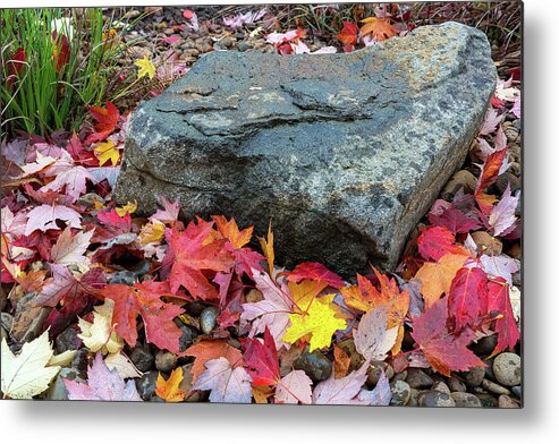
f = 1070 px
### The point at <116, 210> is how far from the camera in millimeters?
1238 mm

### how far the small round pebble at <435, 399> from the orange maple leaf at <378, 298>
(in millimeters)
122 mm

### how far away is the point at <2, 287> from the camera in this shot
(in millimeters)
1181 mm

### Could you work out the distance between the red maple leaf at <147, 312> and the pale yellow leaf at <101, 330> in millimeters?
55 mm

